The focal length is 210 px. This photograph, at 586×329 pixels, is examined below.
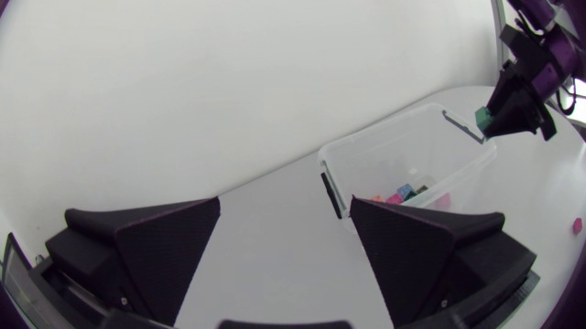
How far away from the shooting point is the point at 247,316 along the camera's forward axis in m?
0.30

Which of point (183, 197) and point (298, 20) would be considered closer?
point (298, 20)

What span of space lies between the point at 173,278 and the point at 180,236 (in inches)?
0.69

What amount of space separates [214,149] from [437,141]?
1.924ft

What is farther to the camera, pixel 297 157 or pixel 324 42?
pixel 297 157

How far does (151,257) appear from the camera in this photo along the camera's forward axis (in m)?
0.05

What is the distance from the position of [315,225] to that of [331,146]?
0.19m

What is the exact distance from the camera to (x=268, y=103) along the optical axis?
1.876 feet

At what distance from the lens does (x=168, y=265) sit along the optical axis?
0.06 m

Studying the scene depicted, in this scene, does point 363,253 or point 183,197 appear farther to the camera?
point 183,197

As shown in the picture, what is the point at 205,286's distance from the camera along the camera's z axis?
0.39 meters

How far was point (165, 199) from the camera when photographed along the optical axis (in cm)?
62.8

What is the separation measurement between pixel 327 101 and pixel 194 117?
0.39 metres

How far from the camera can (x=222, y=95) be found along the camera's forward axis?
528mm

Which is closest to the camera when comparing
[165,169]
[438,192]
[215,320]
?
[438,192]

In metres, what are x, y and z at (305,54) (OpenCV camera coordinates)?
(0.058, -0.262, 0.529)

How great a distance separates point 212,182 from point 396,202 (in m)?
0.54

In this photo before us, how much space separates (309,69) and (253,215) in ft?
1.41

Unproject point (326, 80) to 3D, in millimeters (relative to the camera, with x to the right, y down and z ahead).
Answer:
(124, -201, 580)

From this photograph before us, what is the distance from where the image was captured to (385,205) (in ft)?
0.25

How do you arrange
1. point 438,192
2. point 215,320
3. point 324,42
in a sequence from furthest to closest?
point 324,42
point 215,320
point 438,192

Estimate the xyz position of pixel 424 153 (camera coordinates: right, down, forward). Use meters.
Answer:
(0.319, 0.011, 0.397)

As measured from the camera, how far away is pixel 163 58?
438 mm
